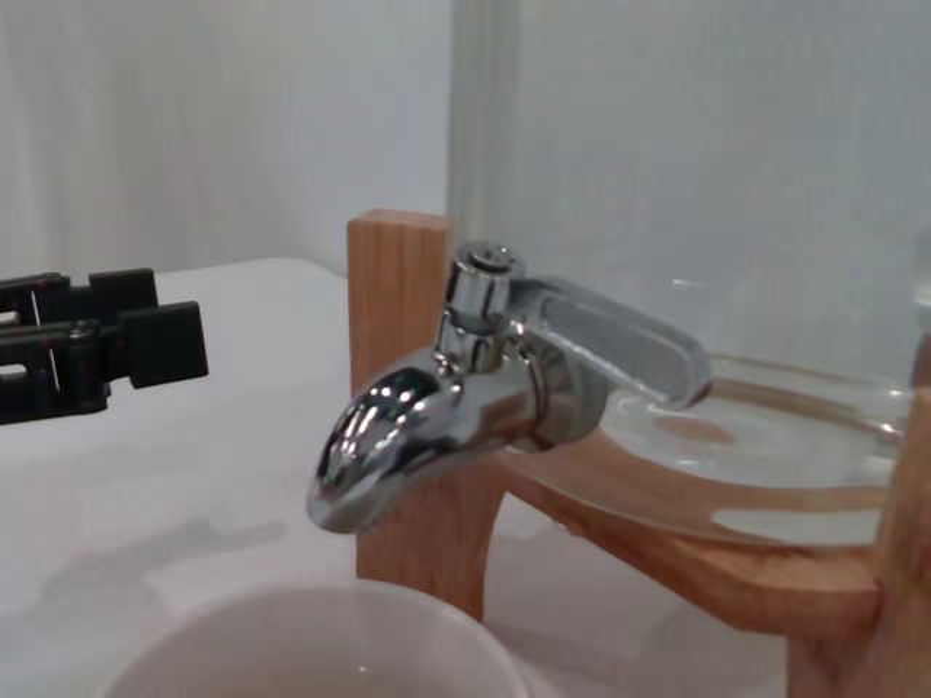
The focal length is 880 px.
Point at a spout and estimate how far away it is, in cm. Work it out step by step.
Location: (428, 415)
Edges: (310, 490), (526, 359)
Span in the image = sqrt((526 - 310)^2 + (490 - 359)^2) = 253 px
Real span ≈ 5.1 cm
Depth = focal length * real span / span in the image = 880 * 5.1 / 253 = 17.7 cm
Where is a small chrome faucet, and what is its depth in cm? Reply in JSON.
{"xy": [525, 362], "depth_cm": 18.2}
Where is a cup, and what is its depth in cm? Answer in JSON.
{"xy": [360, 639], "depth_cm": 19.2}
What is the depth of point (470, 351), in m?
0.174
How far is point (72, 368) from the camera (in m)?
0.233
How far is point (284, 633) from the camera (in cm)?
19.0
